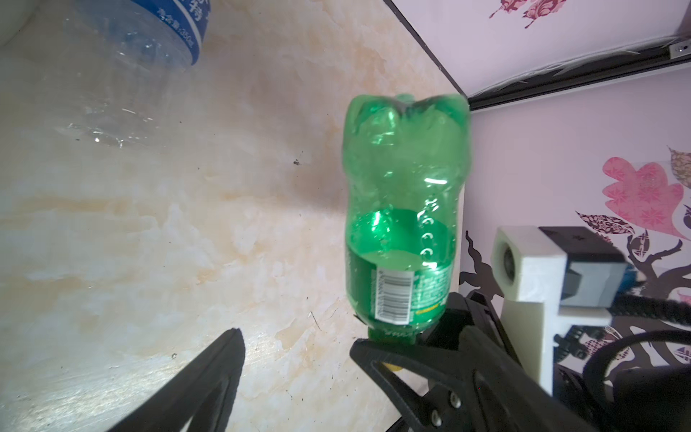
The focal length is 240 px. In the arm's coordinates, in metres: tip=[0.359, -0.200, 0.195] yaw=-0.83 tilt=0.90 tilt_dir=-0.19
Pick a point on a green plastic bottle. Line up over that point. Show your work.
Green plastic bottle: pixel (401, 305)
Spot straight below the gripper: (203, 267)
Offset right in the image ≈ 0.033 m
Offset up in the image ≈ 0.006 m (measured parallel to the ground, though from here the point appears below the landing spot)
Image right, in the arm's axes = (cos(yaw), sin(yaw)) = (cos(-0.83), sin(-0.83)) = (0.675, -0.738)
Image up, in the arm's axes = (-sin(yaw), cos(yaw)) = (0.738, 0.675)
Move = offset right * image right + offset up * image up = 0.033 * (0.675, -0.738) + 0.006 * (0.738, 0.675) = (0.027, -0.020) m
New position = tip + move = (0.359, -0.200) + (0.027, -0.020) = (0.386, -0.220) m
Distance to move = sqrt(0.027^2 + (-0.020)^2) = 0.034 m
Lined up already (within 0.02 m)? 0.034 >= 0.02, so no
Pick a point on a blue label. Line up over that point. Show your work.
Blue label: pixel (183, 14)
Spot straight below the gripper: (203, 267)
Offset right in the image ≈ -0.032 m
Offset up in the image ≈ 0.168 m
Image right, in the arm's axes = (cos(yaw), sin(yaw)) = (cos(-0.83), sin(-0.83)) = (0.675, -0.738)
Image up, in the arm's axes = (-sin(yaw), cos(yaw)) = (0.738, 0.675)
Move = offset right * image right + offset up * image up = -0.032 * (0.675, -0.738) + 0.168 * (0.738, 0.675) = (0.102, 0.137) m
New position = tip + move = (0.359, -0.200) + (0.102, 0.137) = (0.461, -0.063) m
Distance to move = sqrt(0.102^2 + 0.137^2) = 0.171 m
Lined up already (within 0.02 m)? 0.171 >= 0.02, so no
